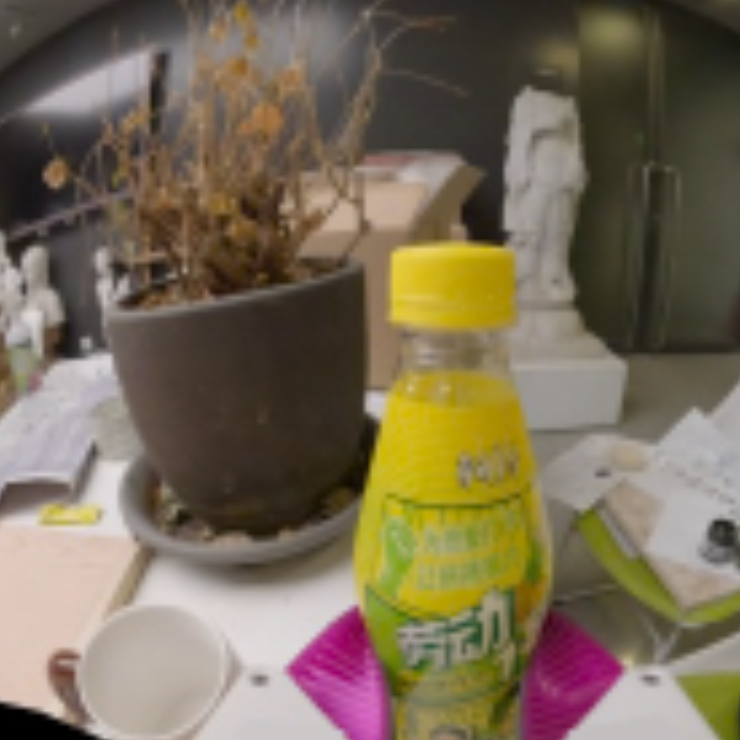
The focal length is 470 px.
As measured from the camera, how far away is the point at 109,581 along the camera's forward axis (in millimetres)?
303

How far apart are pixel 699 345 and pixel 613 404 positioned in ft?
5.356

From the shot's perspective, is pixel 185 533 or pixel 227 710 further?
pixel 185 533

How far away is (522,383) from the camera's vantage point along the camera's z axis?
6.318ft

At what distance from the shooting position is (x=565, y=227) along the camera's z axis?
1.953 meters

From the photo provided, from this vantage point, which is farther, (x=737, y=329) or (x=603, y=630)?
(x=737, y=329)

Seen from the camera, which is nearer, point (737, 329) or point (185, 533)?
point (185, 533)

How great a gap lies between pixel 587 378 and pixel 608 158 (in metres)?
1.529

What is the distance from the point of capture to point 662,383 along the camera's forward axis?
2437 millimetres

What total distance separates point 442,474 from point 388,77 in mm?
2543

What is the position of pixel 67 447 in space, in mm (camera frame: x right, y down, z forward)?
(-417, 87, 525)

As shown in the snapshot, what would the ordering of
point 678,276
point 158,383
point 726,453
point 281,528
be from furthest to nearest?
point 678,276
point 726,453
point 281,528
point 158,383

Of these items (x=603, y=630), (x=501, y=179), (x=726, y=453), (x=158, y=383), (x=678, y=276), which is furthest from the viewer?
(x=678, y=276)

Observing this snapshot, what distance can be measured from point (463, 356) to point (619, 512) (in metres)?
0.803

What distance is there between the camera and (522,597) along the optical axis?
0.322 feet

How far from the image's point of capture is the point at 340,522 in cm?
33.6

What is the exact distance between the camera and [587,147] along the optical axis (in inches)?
93.92

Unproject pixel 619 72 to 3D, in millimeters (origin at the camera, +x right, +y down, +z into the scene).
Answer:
(1411, -1937, 2170)

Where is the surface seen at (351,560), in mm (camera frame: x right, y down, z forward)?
(-18, 147, 347)

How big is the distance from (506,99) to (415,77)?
0.502m

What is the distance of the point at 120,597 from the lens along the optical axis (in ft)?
0.970

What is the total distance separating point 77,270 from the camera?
7.700 ft

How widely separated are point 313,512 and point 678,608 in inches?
22.19
